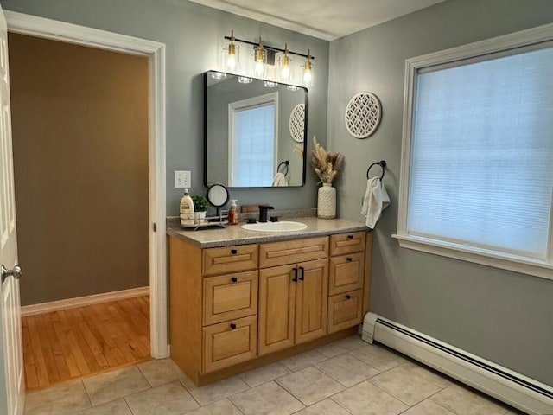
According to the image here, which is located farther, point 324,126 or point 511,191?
point 324,126

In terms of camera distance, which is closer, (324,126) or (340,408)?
(340,408)

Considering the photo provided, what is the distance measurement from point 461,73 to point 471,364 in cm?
176

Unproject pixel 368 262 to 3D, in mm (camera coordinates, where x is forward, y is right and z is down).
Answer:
(3008, 690, 412)

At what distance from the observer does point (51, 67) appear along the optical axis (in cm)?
326

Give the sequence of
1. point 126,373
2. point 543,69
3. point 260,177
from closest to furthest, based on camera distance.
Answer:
1. point 543,69
2. point 126,373
3. point 260,177

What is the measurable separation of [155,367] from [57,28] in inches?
80.8

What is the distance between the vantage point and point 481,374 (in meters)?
2.32

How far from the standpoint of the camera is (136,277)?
12.6ft

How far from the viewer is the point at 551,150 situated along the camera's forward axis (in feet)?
6.84

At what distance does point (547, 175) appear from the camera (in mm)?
2105

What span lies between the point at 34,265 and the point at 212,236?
193 centimetres

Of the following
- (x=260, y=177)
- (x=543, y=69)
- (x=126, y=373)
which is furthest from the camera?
(x=260, y=177)

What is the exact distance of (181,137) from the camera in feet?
8.57

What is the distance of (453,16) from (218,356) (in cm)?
248

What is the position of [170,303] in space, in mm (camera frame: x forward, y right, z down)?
(2648, -699, 636)

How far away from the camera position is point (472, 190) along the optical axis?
2.43m

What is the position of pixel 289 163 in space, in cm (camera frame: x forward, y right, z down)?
(313, 10, -34)

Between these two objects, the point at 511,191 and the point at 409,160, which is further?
the point at 409,160

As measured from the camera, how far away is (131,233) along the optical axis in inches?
149

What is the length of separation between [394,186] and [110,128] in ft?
8.19

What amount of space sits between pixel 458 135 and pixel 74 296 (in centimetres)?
333

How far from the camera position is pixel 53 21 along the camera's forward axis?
84.2 inches
